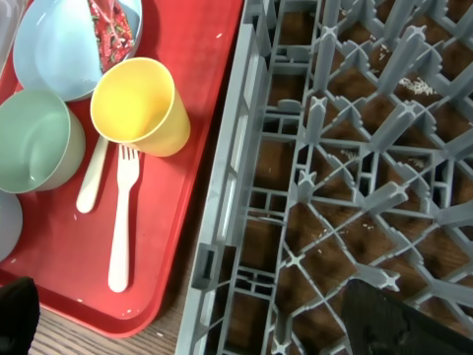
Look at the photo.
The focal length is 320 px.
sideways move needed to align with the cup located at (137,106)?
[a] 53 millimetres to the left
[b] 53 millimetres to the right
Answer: [a]
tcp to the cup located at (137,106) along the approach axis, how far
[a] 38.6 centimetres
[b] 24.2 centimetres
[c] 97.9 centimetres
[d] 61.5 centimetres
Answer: [b]
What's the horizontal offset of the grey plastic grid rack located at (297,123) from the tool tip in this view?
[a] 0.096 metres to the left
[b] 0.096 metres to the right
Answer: [b]
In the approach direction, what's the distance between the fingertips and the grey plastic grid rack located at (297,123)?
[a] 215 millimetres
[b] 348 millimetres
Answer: [a]
